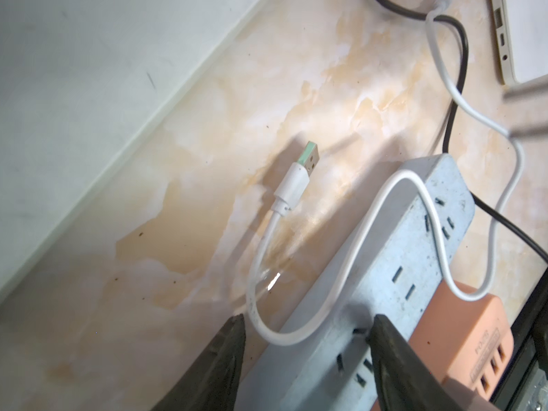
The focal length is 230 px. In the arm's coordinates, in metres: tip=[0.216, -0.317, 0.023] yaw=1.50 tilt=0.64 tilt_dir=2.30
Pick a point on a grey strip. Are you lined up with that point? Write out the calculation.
Grey strip: pixel (411, 251)
Where the gripper would land if lowered straight down: (303, 332)
Error right in the image ≈ 0.050 m
Error up in the image ≈ 0.029 m
Image right, in the arm's axes = (cos(yaw), sin(yaw)) = (cos(1.50), sin(1.50)) = (0.071, 0.997)
Image up, in the arm's axes = (-sin(yaw), cos(yaw)) = (-0.997, 0.071)
Move = error right * image right + error up * image up = 0.050 * (0.071, 0.997) + 0.029 * (-0.997, 0.071) = (-0.025, 0.052) m
Goal = tip + move = (0.216, -0.317) + (-0.025, 0.052) = (0.191, -0.265) m
Length of the move = sqrt((-0.025)^2 + 0.052^2) = 0.058 m
Lined up (within 0.02 m)? 0.058 >= 0.02, so no
